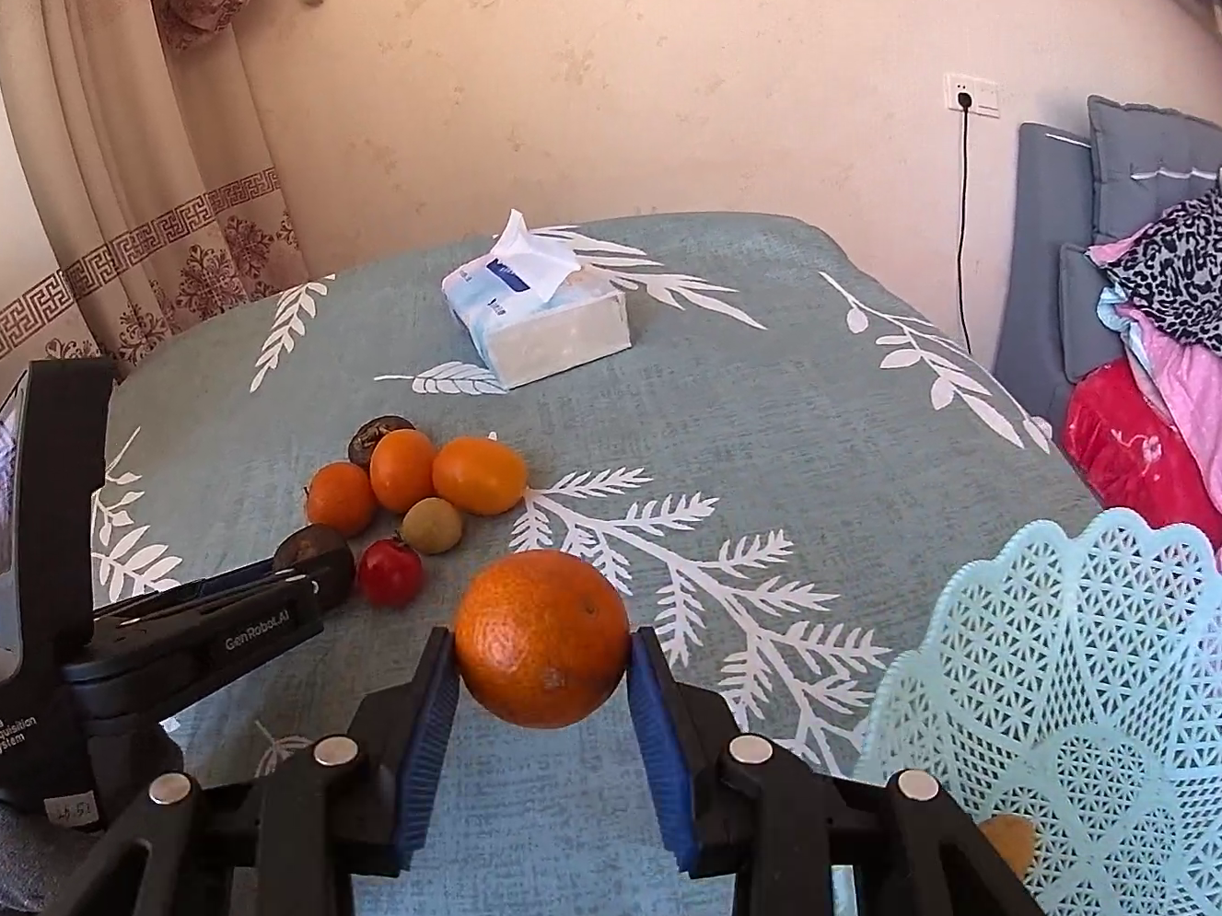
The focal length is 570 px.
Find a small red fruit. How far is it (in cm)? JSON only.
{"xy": [388, 574], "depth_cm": 23.3}
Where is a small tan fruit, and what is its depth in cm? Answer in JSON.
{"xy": [434, 525], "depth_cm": 25.2}
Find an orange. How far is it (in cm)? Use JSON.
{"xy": [541, 629], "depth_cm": 11.0}
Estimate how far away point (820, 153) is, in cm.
90.9
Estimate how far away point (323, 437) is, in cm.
35.1
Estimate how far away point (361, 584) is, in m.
0.237
